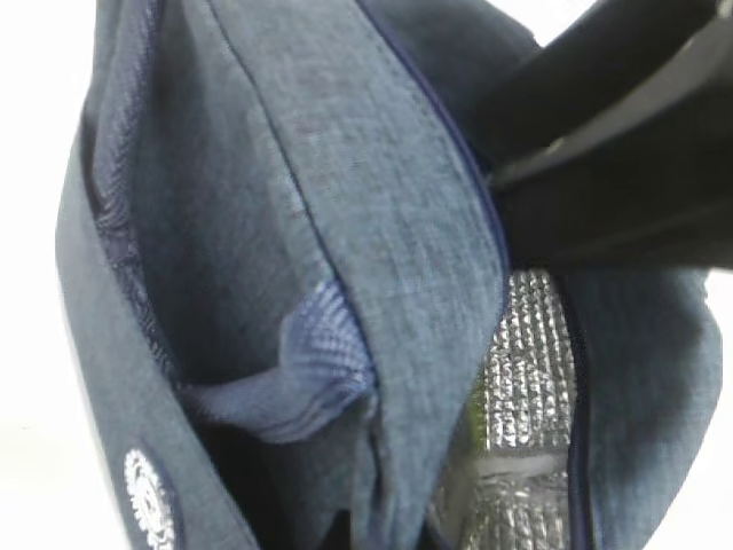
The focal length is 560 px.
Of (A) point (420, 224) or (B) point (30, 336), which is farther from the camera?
(B) point (30, 336)

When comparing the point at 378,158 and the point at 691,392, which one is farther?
the point at 691,392

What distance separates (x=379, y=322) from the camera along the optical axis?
0.095 m

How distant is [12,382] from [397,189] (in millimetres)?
222

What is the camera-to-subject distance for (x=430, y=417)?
0.317ft

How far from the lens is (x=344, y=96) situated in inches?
4.26

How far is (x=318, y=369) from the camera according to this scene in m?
0.095

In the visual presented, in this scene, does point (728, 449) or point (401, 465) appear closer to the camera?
point (401, 465)

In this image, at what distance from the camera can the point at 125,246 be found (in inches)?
6.53

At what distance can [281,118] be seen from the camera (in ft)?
0.345

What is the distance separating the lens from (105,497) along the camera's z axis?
9.14 inches

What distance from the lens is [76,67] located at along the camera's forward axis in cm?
34.8

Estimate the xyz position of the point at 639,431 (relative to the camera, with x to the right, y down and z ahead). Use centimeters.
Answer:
(6.5, 4.2, 13.6)

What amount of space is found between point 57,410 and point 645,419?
0.228 meters

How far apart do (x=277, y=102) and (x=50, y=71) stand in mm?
301

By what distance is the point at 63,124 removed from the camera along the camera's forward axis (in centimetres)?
32.3

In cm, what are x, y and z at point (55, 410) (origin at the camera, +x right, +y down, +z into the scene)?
(-13.3, 6.6, 24.3)

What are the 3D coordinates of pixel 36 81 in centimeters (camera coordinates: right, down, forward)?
(-19.3, -10.2, 33.2)

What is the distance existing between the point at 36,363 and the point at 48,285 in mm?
39

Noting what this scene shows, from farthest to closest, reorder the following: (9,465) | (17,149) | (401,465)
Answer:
(17,149) > (9,465) > (401,465)

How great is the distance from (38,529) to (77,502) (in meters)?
0.016

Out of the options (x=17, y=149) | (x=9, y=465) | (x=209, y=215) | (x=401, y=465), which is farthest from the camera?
(x=17, y=149)
